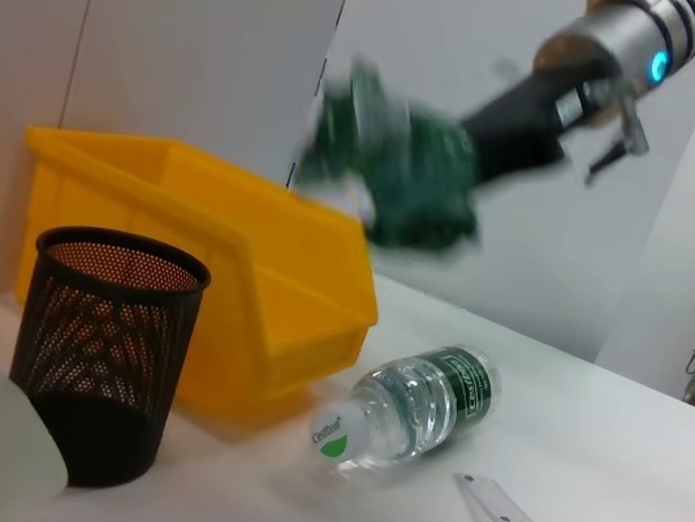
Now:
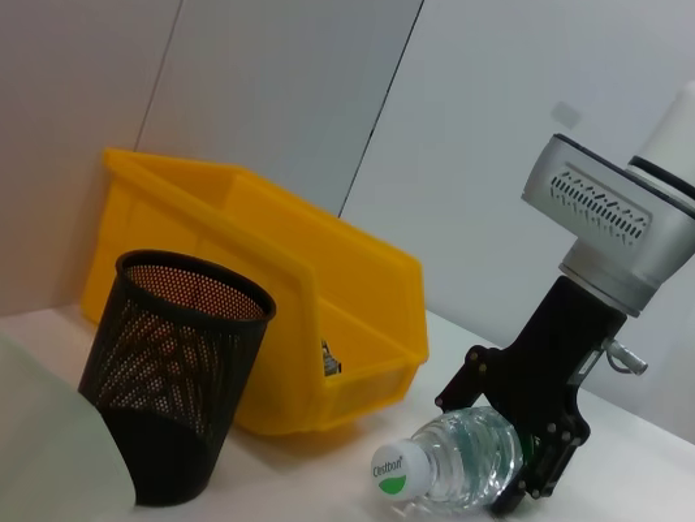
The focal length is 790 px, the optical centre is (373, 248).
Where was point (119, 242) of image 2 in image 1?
[47, 222]
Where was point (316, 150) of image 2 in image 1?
[257, 119]
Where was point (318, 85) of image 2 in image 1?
[252, 51]
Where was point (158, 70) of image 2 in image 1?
[76, 42]
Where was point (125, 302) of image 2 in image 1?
[47, 280]
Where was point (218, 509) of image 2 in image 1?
[165, 486]
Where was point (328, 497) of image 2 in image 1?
[281, 465]
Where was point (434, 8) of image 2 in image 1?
out of view
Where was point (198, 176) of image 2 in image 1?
[130, 150]
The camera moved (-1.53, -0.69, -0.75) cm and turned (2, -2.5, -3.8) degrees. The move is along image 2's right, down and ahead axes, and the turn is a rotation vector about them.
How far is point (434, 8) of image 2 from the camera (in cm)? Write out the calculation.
Match in image 1: out of view, so can't triangulate
Depth ≈ 87.8 cm
